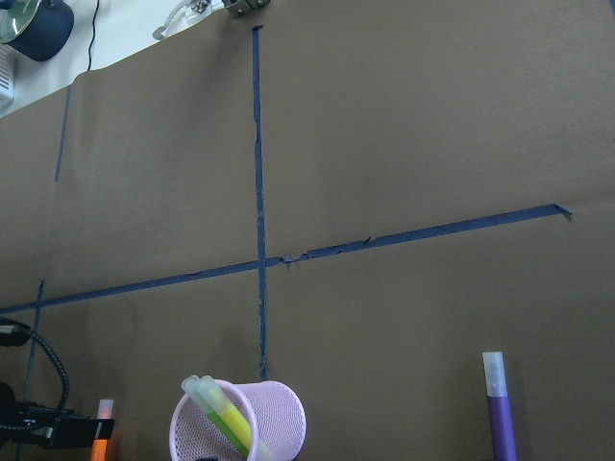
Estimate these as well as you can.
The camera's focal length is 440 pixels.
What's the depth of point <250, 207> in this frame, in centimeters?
around 54.7 centimeters
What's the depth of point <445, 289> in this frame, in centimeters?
around 41.8 centimeters
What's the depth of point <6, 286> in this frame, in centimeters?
around 73.2 centimeters
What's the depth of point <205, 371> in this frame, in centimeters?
around 51.3 centimeters
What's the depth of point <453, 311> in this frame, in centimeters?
around 40.9 centimeters
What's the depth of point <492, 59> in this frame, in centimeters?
around 45.7 centimeters
